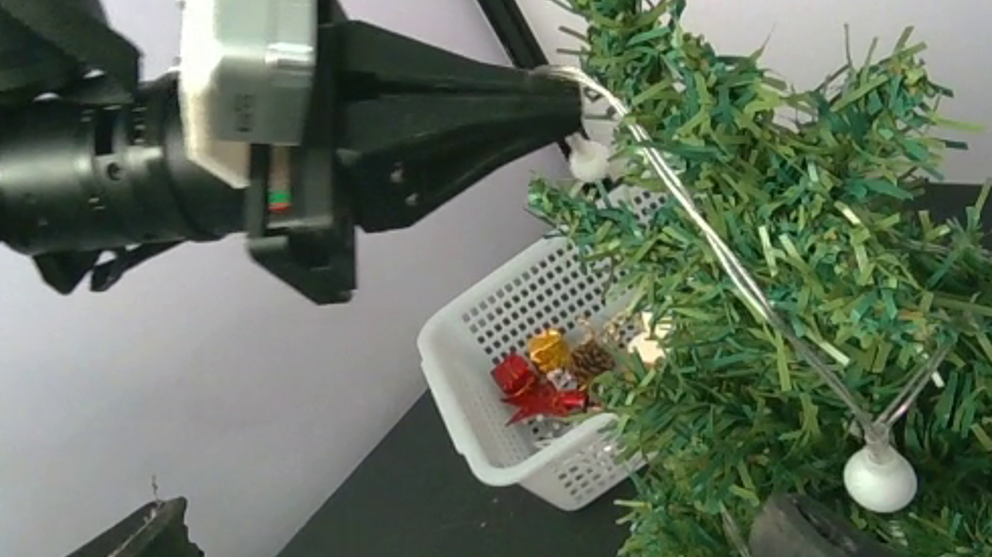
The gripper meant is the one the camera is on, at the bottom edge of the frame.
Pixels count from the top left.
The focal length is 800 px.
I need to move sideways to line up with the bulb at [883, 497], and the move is 94 mm to the right.
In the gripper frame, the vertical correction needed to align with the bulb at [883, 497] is 55 mm down.
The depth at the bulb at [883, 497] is 180 mm.
